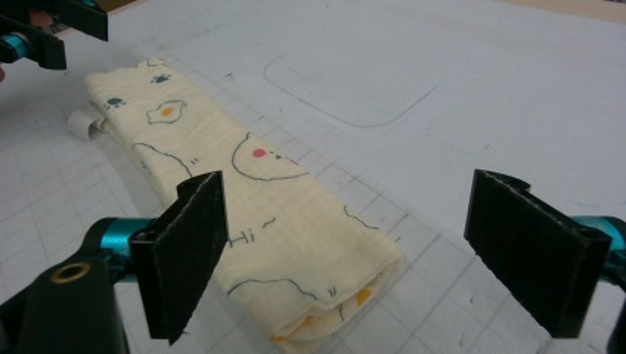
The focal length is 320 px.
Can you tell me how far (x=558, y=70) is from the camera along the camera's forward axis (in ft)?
0.771

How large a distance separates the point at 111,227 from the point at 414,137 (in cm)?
18.2

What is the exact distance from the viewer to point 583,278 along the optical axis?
64 mm

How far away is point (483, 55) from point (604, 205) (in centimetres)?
15.2

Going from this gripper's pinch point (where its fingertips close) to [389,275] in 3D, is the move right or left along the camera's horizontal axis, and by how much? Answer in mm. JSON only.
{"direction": "right", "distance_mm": 27}

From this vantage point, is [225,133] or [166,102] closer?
[225,133]

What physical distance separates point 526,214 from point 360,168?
126 millimetres

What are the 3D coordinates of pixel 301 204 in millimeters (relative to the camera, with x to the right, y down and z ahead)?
(-5, 14, 164)

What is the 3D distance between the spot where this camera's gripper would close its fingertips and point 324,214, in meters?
0.048

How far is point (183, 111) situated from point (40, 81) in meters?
0.250

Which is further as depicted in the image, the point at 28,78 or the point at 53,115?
the point at 28,78

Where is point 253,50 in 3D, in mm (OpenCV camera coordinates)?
(-59, -127, 321)

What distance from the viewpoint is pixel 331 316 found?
13.3cm

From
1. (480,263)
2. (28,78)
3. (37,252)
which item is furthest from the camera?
(28,78)

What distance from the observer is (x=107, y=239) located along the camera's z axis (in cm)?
7.2

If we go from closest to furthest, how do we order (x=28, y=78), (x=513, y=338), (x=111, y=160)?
(x=513, y=338)
(x=111, y=160)
(x=28, y=78)

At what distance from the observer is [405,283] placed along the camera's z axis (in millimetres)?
150

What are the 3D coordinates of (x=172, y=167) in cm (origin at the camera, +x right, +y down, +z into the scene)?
(-8.3, -0.6, 19.0)

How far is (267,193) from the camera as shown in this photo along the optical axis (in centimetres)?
17.1

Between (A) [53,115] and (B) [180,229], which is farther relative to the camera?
(A) [53,115]

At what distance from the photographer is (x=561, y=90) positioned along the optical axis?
0.221 meters

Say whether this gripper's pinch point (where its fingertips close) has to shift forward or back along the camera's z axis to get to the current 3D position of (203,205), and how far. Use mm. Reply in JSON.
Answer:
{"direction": "back", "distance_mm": 27}

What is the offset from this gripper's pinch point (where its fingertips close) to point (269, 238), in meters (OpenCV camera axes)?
(-0.029, 0.021, 0.042)

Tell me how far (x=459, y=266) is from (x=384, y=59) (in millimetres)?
192

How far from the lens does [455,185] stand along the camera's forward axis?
18.2cm

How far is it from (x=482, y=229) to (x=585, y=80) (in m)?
0.210

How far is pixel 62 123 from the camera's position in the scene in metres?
0.289
